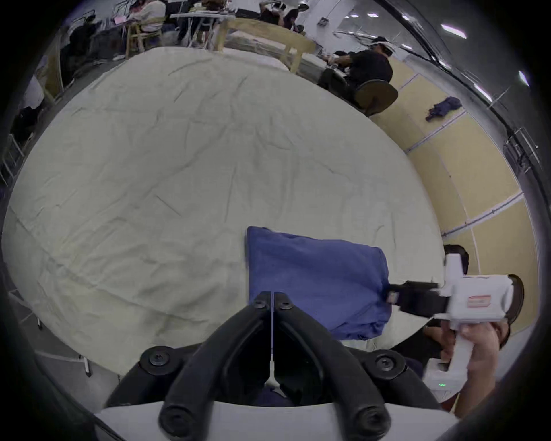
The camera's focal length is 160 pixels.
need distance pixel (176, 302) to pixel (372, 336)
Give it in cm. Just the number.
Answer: 33.0
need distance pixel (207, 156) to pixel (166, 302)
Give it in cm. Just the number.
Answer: 23.3
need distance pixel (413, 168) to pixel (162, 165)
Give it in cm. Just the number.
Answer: 151.1
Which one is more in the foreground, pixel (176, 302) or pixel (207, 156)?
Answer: pixel (176, 302)
